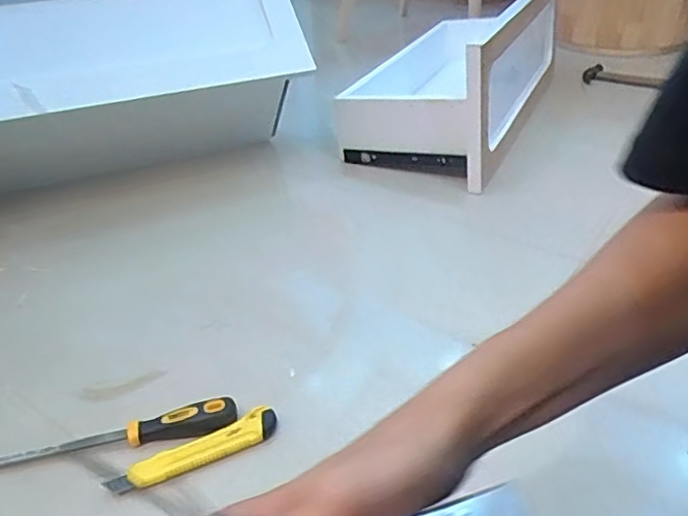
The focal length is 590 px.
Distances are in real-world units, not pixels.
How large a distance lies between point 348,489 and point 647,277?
0.178 metres

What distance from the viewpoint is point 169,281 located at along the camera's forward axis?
795 mm

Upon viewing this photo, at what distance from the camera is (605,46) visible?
1620 millimetres

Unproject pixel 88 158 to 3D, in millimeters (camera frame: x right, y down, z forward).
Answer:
(-450, -175, 1036)

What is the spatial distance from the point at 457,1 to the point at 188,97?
1781 millimetres

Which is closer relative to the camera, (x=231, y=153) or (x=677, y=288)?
(x=677, y=288)

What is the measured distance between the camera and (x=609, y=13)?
158.5cm

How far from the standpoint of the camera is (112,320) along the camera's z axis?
743 mm

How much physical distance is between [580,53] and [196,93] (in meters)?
1.159

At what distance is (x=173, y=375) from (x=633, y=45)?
5.044 feet

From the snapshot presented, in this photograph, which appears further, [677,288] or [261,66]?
[261,66]

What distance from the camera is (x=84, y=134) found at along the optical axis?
3.076 ft

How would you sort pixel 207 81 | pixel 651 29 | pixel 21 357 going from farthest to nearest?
pixel 651 29, pixel 207 81, pixel 21 357

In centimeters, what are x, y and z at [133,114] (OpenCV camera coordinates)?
(-32.7, -22.4, 91.6)

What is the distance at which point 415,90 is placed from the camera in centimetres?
141.9

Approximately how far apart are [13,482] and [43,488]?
2.8 cm

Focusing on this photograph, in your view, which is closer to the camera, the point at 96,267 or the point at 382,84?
the point at 96,267

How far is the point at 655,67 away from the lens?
1.635m

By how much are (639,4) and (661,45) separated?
138 millimetres

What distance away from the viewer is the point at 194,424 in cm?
58.3

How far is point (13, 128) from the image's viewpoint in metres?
0.846

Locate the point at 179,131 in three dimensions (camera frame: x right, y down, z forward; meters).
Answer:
(-0.291, -0.224, 1.046)

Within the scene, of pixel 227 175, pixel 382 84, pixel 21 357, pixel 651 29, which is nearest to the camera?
pixel 21 357
